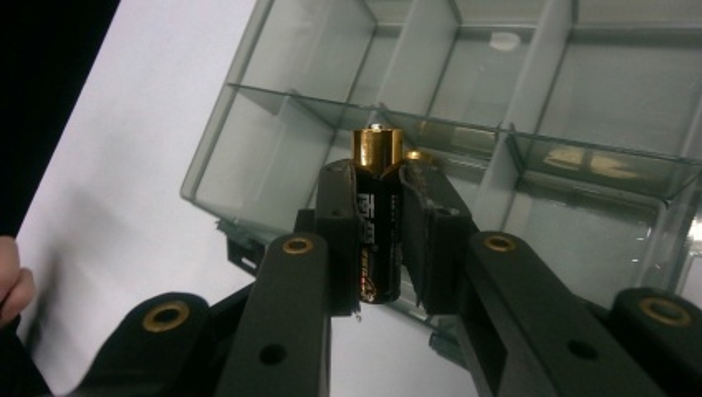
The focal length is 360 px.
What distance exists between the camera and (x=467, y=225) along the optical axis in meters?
0.073

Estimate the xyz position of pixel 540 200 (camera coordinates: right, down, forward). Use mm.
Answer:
(73, 1, 137)

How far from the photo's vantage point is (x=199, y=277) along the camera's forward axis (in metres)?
0.227

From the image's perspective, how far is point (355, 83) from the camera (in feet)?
0.641

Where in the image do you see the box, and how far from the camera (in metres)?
(298, 156), 0.177 metres

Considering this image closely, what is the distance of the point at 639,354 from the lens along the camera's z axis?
0.054 m

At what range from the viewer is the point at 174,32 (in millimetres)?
320

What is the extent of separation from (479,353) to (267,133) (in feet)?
0.612

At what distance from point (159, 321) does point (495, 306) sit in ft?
0.181

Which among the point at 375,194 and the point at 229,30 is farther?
the point at 229,30

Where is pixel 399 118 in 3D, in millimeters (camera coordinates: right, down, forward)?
(18, -29, 133)

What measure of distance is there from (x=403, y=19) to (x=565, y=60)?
82 mm

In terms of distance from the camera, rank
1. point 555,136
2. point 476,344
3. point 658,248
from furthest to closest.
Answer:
point 555,136, point 658,248, point 476,344

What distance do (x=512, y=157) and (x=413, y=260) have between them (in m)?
0.062

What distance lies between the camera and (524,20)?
0.511 ft

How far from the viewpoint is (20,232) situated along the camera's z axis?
386 mm

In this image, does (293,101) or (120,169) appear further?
(120,169)

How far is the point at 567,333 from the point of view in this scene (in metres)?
0.049
